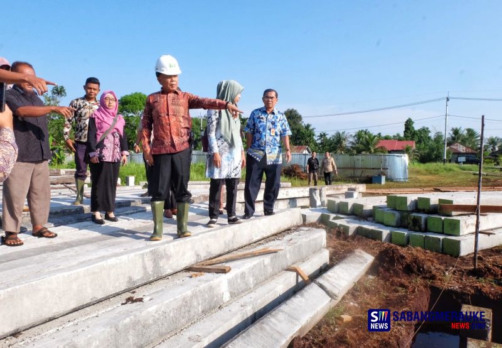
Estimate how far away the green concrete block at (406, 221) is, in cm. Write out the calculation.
Endpoints: (406, 212), (404, 228)
True size ≈ 26.7 cm
Size in the image = √((406 - 404)² + (228 - 212)²) = 16 px
Focal length ≈ 390 px
Depth = focal length · true size / size in the image = 390 · 26.7 / 16 = 650.8 cm
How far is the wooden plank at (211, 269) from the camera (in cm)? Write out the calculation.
Endpoints: (188, 267), (230, 269)
True size ≈ 37.5 cm
Size in the image = √((230 - 188)² + (269 - 267)²) = 42 px
Depth = focal length · true size / size in the image = 390 · 37.5 / 42 = 348.2 cm
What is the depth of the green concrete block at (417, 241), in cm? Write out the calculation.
Endpoints: (416, 232), (416, 247)
True size ≈ 22.6 cm
Size in the image = 247 - 232 = 15 px
Depth = focal length · true size / size in the image = 390 · 22.6 / 15 = 587.6 cm
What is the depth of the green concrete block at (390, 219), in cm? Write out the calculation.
Endpoints: (383, 218), (401, 218)
True size ≈ 30.0 cm
Size in the image = 401 - 383 = 18 px
Depth = focal length · true size / size in the image = 390 · 30.0 / 18 = 650.0 cm
